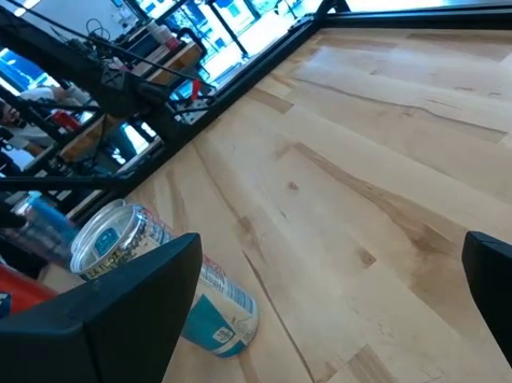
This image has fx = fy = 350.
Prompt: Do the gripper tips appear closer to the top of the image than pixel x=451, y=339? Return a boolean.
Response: true

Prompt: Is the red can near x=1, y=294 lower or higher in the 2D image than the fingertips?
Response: lower

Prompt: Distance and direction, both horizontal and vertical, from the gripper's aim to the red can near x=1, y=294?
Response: 13.2 inches left / 6.9 inches down

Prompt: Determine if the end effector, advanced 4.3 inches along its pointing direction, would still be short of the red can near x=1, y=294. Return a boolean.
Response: true

